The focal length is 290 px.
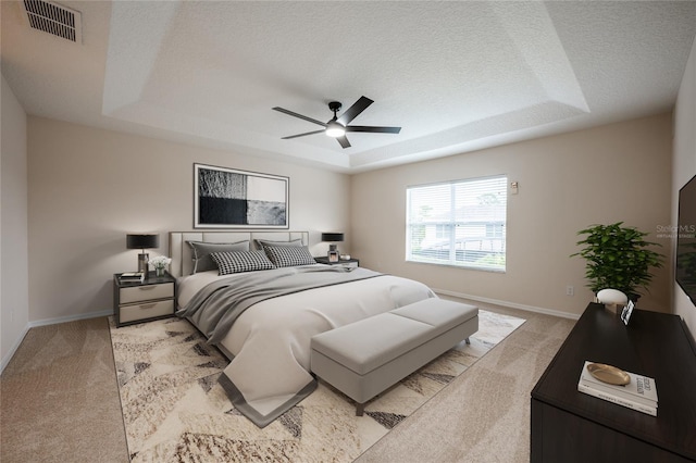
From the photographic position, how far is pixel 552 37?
205 centimetres

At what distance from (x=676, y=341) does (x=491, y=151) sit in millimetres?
3408

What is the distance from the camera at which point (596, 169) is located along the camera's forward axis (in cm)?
358

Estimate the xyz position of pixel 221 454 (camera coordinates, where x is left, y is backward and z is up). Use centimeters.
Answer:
(66, -151, -116)

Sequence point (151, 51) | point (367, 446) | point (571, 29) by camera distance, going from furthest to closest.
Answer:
point (151, 51) → point (571, 29) → point (367, 446)

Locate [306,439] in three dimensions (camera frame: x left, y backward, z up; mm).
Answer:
(234, -1630, -1165)

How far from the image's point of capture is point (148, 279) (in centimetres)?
361

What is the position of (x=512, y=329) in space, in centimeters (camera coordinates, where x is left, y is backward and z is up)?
(-189, -335, -113)

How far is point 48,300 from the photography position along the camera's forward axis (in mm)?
3367

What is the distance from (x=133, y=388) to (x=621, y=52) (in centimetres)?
430

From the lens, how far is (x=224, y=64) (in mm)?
2533

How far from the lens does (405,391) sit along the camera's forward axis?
2.11 meters

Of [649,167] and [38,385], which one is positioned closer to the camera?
[38,385]

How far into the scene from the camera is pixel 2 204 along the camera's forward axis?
2.44m

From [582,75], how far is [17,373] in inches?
203

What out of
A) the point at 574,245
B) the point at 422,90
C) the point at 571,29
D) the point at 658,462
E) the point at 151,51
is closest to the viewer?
the point at 658,462

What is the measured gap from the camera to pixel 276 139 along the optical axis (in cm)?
468

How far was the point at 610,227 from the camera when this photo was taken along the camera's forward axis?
309 cm

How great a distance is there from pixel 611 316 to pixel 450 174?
3.24m

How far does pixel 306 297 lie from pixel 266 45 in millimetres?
2080

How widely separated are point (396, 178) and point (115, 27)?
454 cm

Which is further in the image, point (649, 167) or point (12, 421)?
point (649, 167)

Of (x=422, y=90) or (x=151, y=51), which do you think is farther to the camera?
(x=422, y=90)
